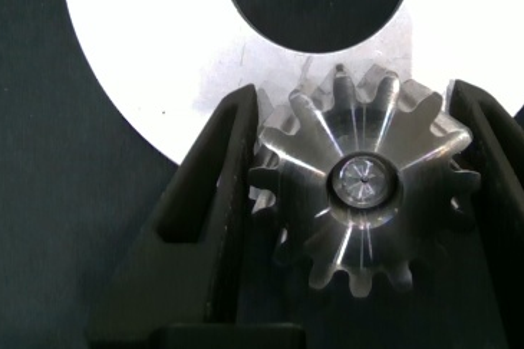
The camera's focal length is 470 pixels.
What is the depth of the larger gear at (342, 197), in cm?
9.9
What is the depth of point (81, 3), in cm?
12.4
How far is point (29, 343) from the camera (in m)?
0.151
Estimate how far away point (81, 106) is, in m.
0.136
